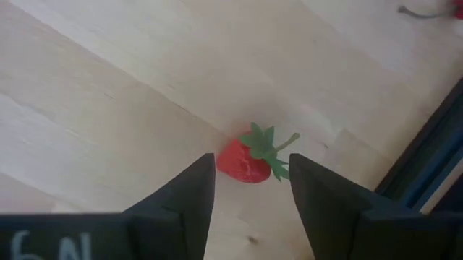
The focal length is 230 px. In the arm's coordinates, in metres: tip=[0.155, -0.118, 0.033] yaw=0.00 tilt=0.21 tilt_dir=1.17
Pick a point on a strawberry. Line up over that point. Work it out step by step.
Strawberry: at (248, 161)
Where the gripper would land: (246, 152)
Error right in the picture ≈ 0.002 m
Error up in the picture ≈ -0.005 m
Picture right, in the arm's axes = (cos(yaw), sin(yaw)) = (cos(0.00), sin(0.00)) = (1.000, 0.000)
Picture up, in the arm's axes = (-sin(yaw), cos(yaw)) = (0.000, 1.000)
Move = error right · picture right + error up · picture up = 0.002 · (1.000, 0.000) + (-0.005) · (0.000, 1.000) = (0.002, -0.005) m
Goal = tip + move = (0.155, -0.118) + (0.002, -0.005) = (0.157, -0.123) m
Distance to move = √(0.002² + (-0.005)²) = 0.005 m
Lined up already (within 0.02 m)? 0.005 < 0.02, so yes
